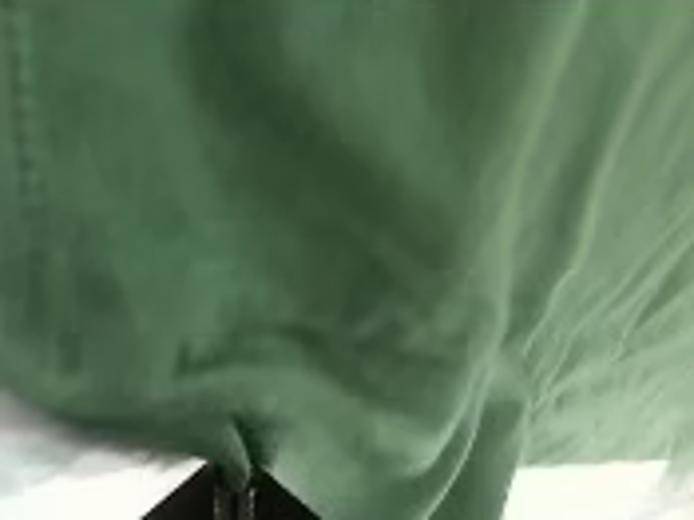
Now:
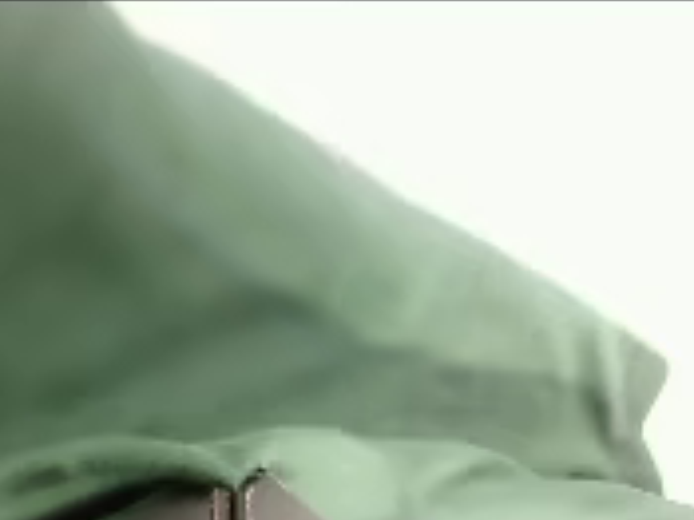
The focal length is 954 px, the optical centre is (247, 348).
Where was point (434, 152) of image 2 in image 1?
out of view
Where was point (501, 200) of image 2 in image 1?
out of view
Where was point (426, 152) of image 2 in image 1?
out of view
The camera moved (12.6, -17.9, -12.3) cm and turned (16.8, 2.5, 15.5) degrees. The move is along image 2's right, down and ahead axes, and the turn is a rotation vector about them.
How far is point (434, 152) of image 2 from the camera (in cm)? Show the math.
Same point in image 1: out of view, so can't triangulate
Depth ≈ 38.9 cm
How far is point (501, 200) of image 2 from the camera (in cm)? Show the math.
Same point in image 1: out of view, so can't triangulate
Depth ≈ 44.0 cm
